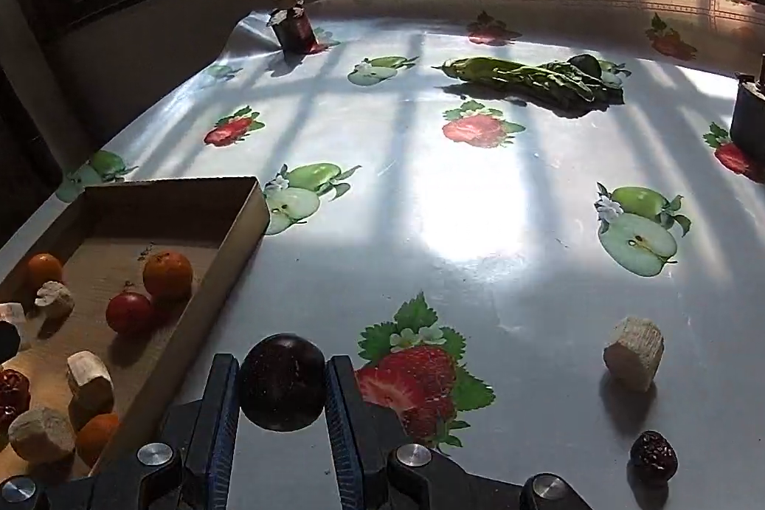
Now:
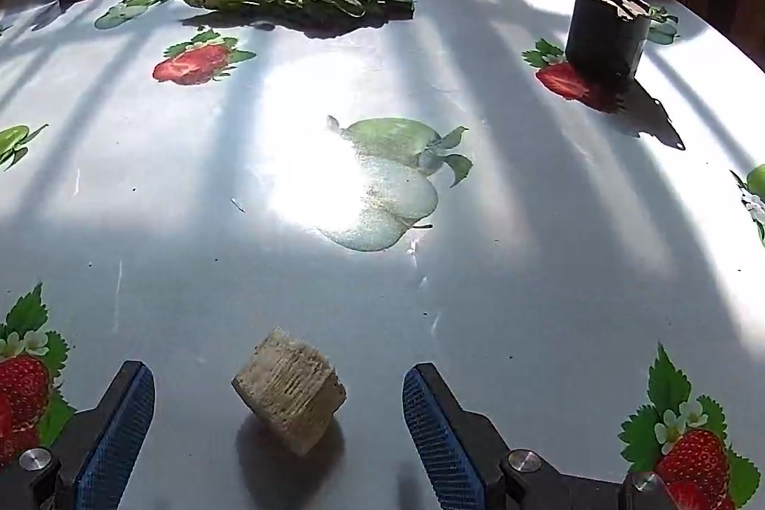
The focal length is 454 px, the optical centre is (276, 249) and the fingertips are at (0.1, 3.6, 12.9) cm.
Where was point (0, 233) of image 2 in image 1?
[356, 251]
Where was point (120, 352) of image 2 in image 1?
[512, 339]
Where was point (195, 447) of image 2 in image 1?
[576, 395]
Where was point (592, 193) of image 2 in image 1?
[759, 242]
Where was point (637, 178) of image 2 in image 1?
out of view
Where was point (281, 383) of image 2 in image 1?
[644, 341]
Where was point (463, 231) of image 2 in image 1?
[694, 265]
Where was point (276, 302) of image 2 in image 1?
[605, 307]
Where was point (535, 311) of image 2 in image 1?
[737, 314]
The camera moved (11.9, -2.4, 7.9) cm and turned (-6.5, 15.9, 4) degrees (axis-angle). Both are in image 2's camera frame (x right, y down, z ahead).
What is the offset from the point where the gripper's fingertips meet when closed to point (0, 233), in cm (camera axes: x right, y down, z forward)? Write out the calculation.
In image 1: (356, 251)
Lens distortion: too large to triangulate
Estimated depth: about 21.5 cm
Right of the camera: about -15.1 cm
Down from the camera: about -0.9 cm
From the fingertips = (right, down, depth) - fingertips = (-15.1, -0.9, 21.5) - (0.1, 3.6, 12.9) = (-15.2, -4.5, 8.6) cm
Between the fingers? no
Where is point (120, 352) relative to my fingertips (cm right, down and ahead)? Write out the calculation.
In image 1: (512, 339)
Lens distortion: too large to triangulate
Estimated depth: about 16.1 cm
Right of the camera: about -5.9 cm
Down from the camera: about 3.9 cm
From the fingertips = (right, down, depth) - fingertips = (-5.9, 3.9, 16.1) - (0.1, 3.6, 12.9) = (-6.0, 0.3, 3.2) cm
Between the fingers? no
